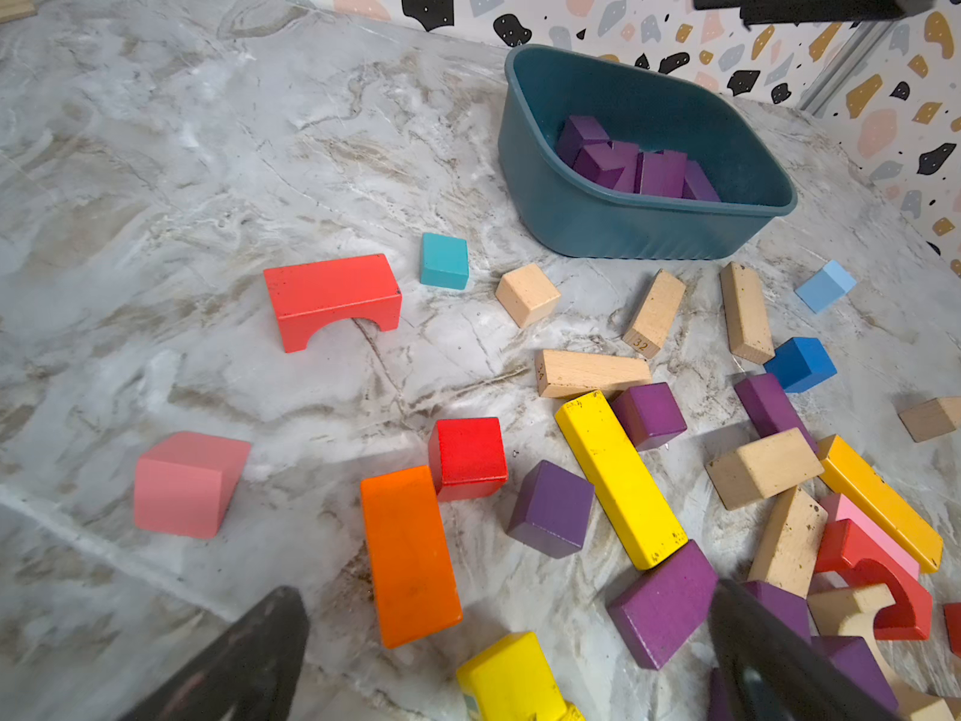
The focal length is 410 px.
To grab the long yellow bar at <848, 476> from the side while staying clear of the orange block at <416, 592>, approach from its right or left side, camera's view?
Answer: Right
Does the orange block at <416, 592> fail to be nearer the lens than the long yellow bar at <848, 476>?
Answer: No
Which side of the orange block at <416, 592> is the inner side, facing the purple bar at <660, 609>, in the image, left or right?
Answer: Right
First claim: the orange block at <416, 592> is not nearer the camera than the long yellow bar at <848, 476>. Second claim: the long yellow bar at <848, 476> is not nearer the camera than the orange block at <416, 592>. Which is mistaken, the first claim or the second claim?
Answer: The first claim
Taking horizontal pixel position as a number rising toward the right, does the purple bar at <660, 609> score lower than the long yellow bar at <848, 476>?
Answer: Yes
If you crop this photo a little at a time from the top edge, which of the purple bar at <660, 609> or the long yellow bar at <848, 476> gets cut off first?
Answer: The long yellow bar
